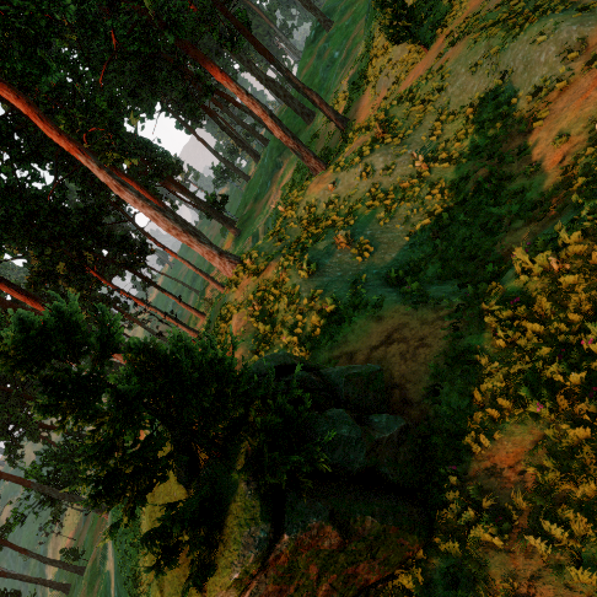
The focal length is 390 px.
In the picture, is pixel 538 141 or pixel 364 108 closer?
pixel 538 141

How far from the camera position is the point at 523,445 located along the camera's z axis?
20.2 ft

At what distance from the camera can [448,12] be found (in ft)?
66.1

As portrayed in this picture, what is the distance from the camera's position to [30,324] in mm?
4055

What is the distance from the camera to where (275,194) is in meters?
44.4

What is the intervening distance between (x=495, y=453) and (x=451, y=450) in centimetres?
77

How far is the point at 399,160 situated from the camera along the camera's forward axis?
15784mm

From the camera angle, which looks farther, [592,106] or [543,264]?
[592,106]

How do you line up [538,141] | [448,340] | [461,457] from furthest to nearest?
[538,141]
[448,340]
[461,457]

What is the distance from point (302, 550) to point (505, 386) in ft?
14.4

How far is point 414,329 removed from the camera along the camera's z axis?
9.50 m

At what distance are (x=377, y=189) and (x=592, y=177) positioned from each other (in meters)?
7.60

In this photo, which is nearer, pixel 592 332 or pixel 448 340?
pixel 592 332

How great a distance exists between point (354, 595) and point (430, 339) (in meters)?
5.25

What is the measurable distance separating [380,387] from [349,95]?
93.1 feet

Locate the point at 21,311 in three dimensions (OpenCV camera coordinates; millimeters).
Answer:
(-2941, 139, 3966)

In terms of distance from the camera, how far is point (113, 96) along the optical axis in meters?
38.0

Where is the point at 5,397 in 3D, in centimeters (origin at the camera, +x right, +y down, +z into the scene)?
(-3928, 1326, 4943)

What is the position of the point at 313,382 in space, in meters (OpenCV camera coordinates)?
(0.26, 1.56, 7.20)

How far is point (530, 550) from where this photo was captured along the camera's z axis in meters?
5.22

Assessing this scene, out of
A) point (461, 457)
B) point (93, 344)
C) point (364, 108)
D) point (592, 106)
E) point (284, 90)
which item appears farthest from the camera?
point (284, 90)

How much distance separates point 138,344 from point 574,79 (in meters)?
13.5

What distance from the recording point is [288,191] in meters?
35.2
